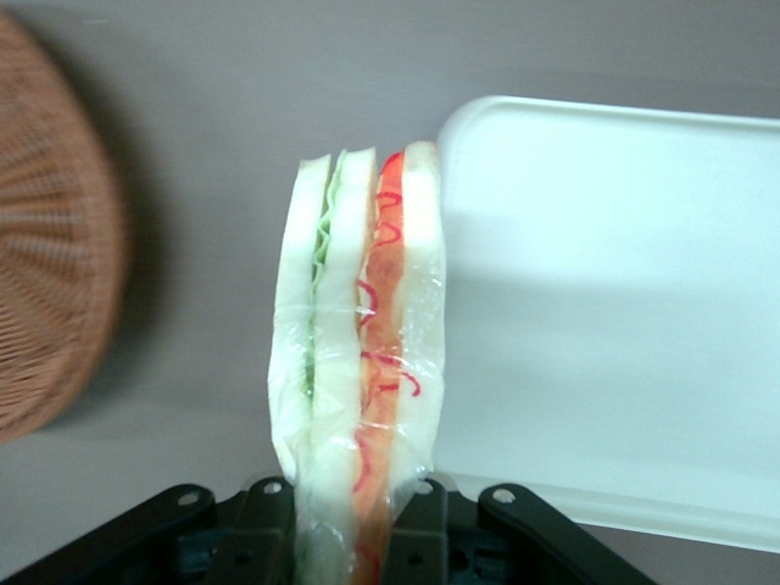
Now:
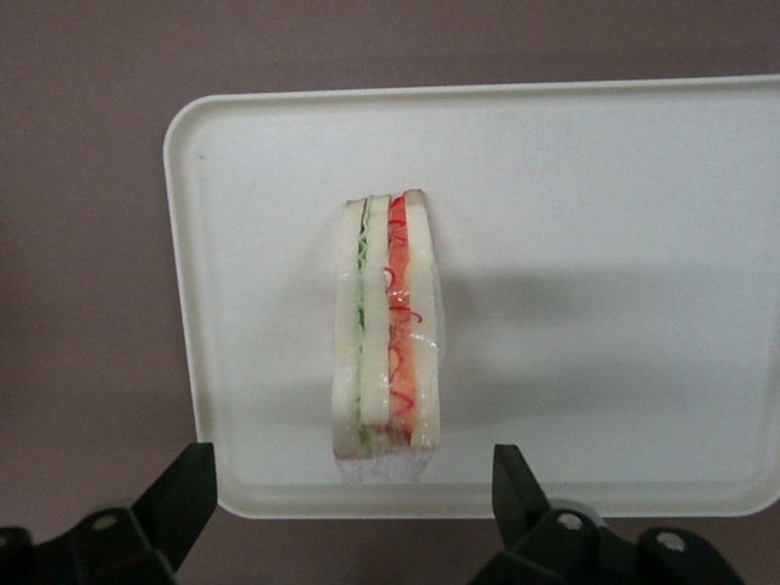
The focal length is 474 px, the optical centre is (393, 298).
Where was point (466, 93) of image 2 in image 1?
[753, 123]
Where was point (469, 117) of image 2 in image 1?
[750, 148]
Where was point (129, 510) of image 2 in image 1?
on the gripper
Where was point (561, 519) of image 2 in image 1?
on the gripper
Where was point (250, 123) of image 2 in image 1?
[525, 125]
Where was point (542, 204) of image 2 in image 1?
out of view
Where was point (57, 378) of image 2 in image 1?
hidden
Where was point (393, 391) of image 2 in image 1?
moved
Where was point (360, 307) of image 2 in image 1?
moved
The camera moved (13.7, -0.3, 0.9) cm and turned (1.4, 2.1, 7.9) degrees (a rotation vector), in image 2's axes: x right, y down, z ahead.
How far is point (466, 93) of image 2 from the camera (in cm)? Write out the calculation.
Same point in image 1: (753, 123)
Lens distortion: small
Corrected for the turn = (753, 123) rotated by (-1.4, -2.1, -7.9) degrees = (698, 95)
Parallax in x = 698 - 466 = 232 px
Pixels from centre = 698 - 393 = 305 px
Depth = (focal length * move right - pixels from centre * move ahead) / parallax = (474 * 13.7 - 305 * 0.9) / 232 = (6493.8 - 274.5) / 232 = 6219.3 / 232 = 26.8 cm
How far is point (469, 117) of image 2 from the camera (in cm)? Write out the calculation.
Same point in image 1: (750, 148)
Lens distortion: small
Corrected for the turn = (750, 148) rotated by (-1.4, -2.1, -7.9) degrees = (699, 120)
Parallax in x = 699 - 469 = 230 px
Pixels from centre = 699 - 393 = 306 px
Depth = (focal length * move right - pixels from centre * move ahead) / parallax = (474 * 13.7 - 306 * 0.9) / 230 = (6493.8 - 275.4) / 230 = 6218.4 / 230 = 27.0 cm
